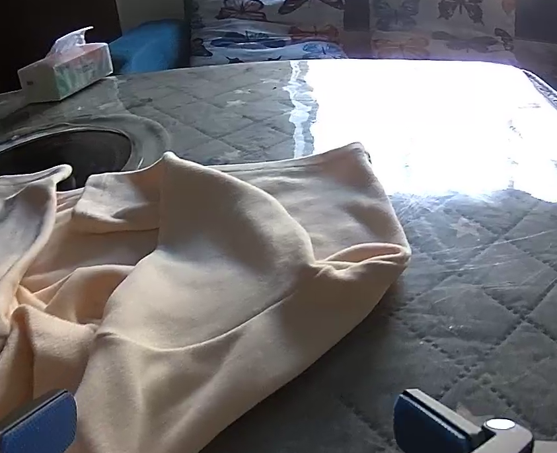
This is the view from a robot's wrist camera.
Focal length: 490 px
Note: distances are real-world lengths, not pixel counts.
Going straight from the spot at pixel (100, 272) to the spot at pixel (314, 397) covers 13.1 centimeters.
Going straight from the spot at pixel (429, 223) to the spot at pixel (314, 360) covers 15.0 centimeters.
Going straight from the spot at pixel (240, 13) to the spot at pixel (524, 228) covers 178.1 centimeters.
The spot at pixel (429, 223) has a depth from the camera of 32.3 centimeters.
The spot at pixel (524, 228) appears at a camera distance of 31.2 centimeters.
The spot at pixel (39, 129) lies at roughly 56.3 centimeters from the camera.
